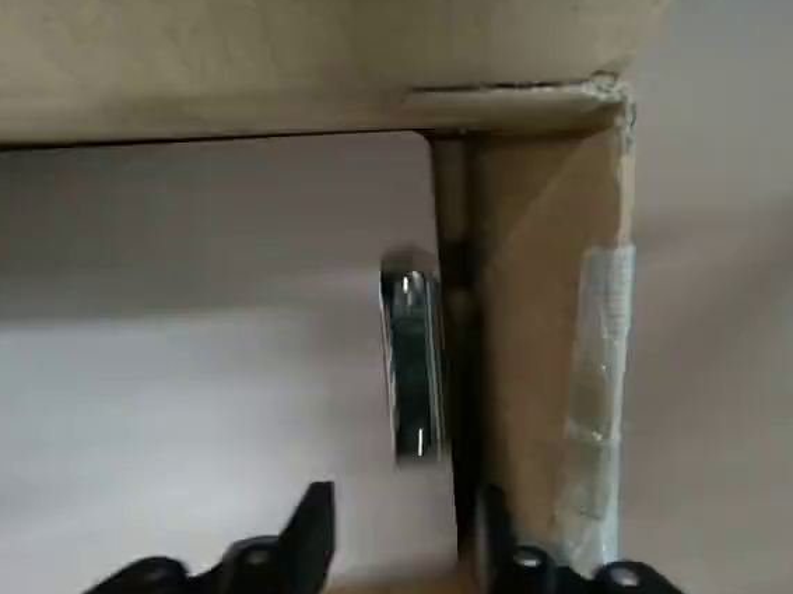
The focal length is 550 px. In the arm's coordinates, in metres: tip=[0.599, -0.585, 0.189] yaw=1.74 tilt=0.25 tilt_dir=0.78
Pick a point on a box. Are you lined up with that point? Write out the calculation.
Box: at (513, 90)
Going straight down, the gripper lands at: (388, 353)
Error right in the picture: about 0.029 m
Error up in the picture: about 0.112 m
Picture right, in the arm's axes = (cos(yaw), sin(yaw)) = (cos(1.74), sin(1.74)) = (-0.168, 0.986)
Picture up, in the arm's axes = (-sin(yaw), cos(yaw)) = (-0.986, -0.168)
Move = error right * picture right + error up * picture up = 0.029 * (-0.168, 0.986) + 0.112 * (-0.986, -0.168) = (-0.115, 0.010) m
New position = tip + move = (0.599, -0.585) + (-0.115, 0.010) = (0.484, -0.575) m
Length of the move = sqrt((-0.115)^2 + 0.010^2) = 0.115 m
Lined up (within 0.02 m)? 0.115 >= 0.02, so no
